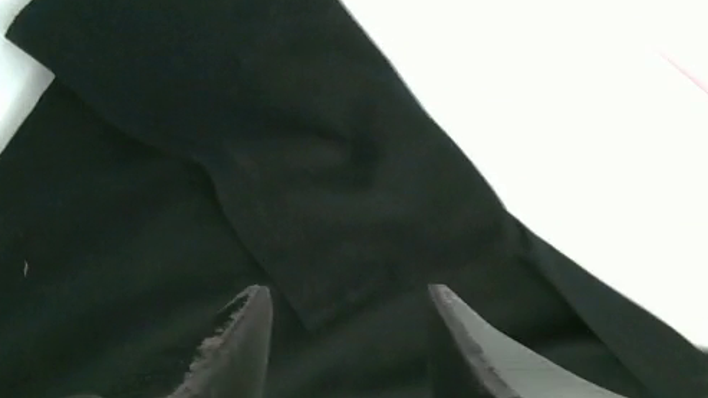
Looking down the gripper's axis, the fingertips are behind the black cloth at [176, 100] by 9.9 cm.
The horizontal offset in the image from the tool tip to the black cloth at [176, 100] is 6.6 cm to the left.
